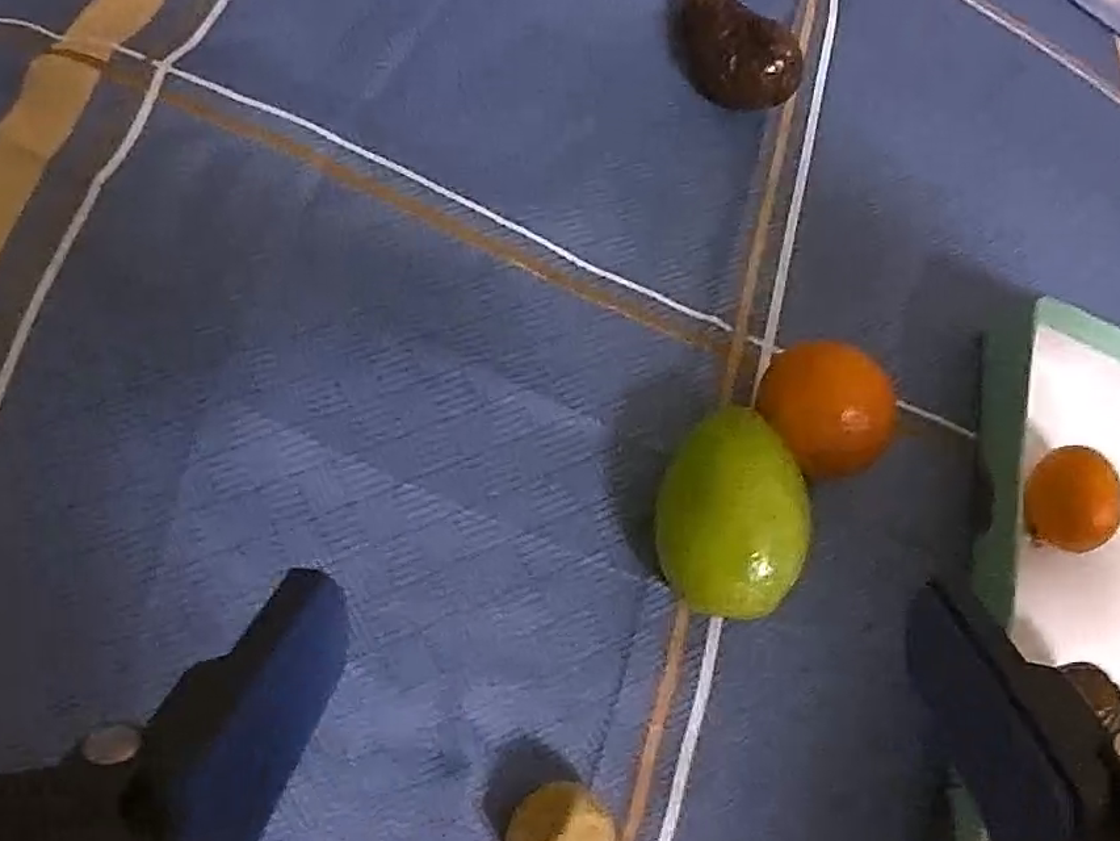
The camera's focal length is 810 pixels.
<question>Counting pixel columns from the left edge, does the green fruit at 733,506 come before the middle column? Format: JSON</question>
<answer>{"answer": "no"}</answer>
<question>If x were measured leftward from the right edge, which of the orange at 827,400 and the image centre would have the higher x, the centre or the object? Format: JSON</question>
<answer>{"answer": "the centre"}</answer>
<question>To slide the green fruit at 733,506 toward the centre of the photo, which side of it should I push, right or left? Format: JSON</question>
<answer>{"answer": "right"}</answer>
